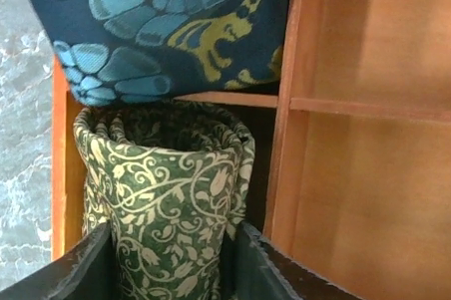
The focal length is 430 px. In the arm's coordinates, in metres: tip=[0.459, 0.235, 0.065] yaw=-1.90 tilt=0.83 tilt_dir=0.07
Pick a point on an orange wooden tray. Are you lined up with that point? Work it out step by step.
Orange wooden tray: pixel (407, 112)
Spot straight below the gripper: (174, 231)
Error right in the image ≈ 0.070 m
Error up in the image ≈ 0.041 m
Image right, in the arm's axes = (cos(yaw), sin(yaw)) = (cos(-1.90), sin(-1.90)) = (-0.323, -0.946)
Image up, in the arm's axes = (-sin(yaw), cos(yaw)) = (0.946, -0.323)
Move = error right × image right + error up × image up = 0.070 × (-0.323, -0.946) + 0.041 × (0.946, -0.323) = (0.016, -0.079) m
New position = tip + move = (0.459, 0.235) + (0.016, -0.079) = (0.475, 0.156) m
Length of the move = √(0.016² + (-0.079)²) = 0.081 m
Lined up (within 0.02 m)? 0.081 ≥ 0.02, so no
